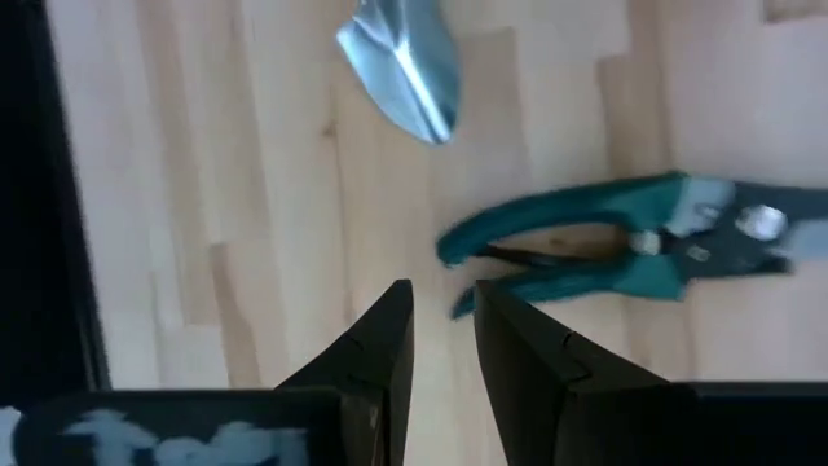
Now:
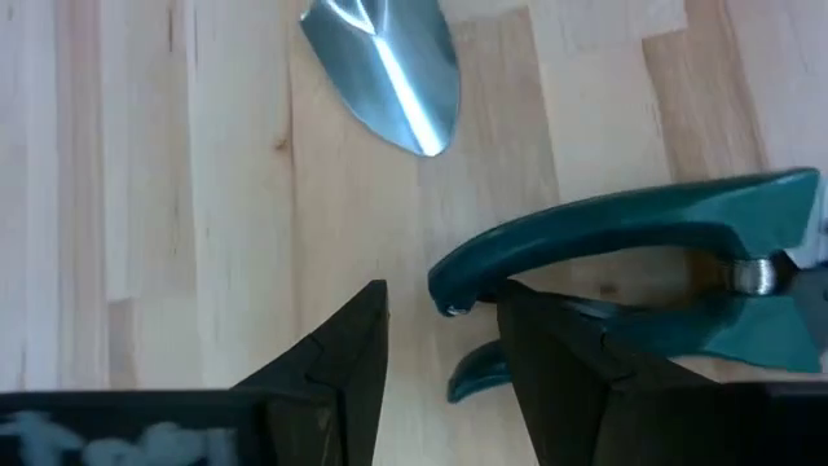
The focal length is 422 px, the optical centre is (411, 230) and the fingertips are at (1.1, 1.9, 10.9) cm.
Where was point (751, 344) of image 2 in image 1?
[642, 284]
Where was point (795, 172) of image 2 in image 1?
[670, 176]
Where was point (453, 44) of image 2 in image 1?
[457, 56]
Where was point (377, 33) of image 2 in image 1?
[398, 48]
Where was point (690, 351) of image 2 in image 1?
[604, 289]
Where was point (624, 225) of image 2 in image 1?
[563, 212]
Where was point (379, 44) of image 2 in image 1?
[400, 57]
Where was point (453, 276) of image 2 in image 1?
[451, 244]
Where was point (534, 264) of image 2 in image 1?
[505, 230]
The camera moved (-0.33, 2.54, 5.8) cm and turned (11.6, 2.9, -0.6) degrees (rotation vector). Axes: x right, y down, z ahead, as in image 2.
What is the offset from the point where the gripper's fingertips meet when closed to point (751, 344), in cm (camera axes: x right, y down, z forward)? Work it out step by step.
Match in image 1: (642, 284)
Lens distortion: small
Without the rotation = (642, 284) rotated by (-11.6, -2.9, 0.6) degrees = (624, 374)
Shift in x = 624 − 751 = -127 px
Pixels from centre = 624 − 411 = 213 px
Depth = (focal length × move right − pixels from centre × move ahead) / shift = (422 × (-0.33) − 213 × 5.8) / (-127) = (-139.26 − 1235.4) / (-127) = -1374.66 / (-127) = 10.8 cm
Right of the camera = (x − centre x) × depth / focal length = (751 − 411) × 10.8 / 422 = 8.7 cm
Down from the camera = (y − centre y) × depth / focal length = (344 − 230) × 10.8 / 422 = 2.9 cm
Offset = (right, down, depth) − fingertips = (8.7, 2.9, 10.8) − (1.1, 1.9, 10.9) = (7.6, 1.0, -0.1) cm
Would closing now pinch that exact spot? no
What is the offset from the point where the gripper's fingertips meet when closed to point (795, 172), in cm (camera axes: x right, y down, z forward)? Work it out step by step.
Match in image 1: (670, 176)
Lens distortion: small
Without the rotation = (670, 176) rotated by (-11.6, -2.9, 0.6) degrees = (640, 265)
Shift in x = 640 − 795 = -155 px
Pixels from centre = 640 − 411 = 229 px
Depth = (focal length × move right − pixels from centre × move ahead) / shift = (422 × (-0.33) − 229 × 5.8) / (-155) = (-139.26 − 1328.2) / (-155) = -1467.46 / (-155) = 9.5 cm
Right of the camera = (x − centre x) × depth / focal length = (795 − 411) × 9.5 / 422 = 8.6 cm
Down from the camera = (y − centre y) × depth / focal length = (172 − 230) × 9.5 / 422 = -1.3 cm
Offset = (right, down, depth) − fingertips = (8.6, -1.3, 9.5) − (1.1, 1.9, 10.9) = (7.5, -3.2, -1.4) cm
Would closing now pinch that exact spot? no
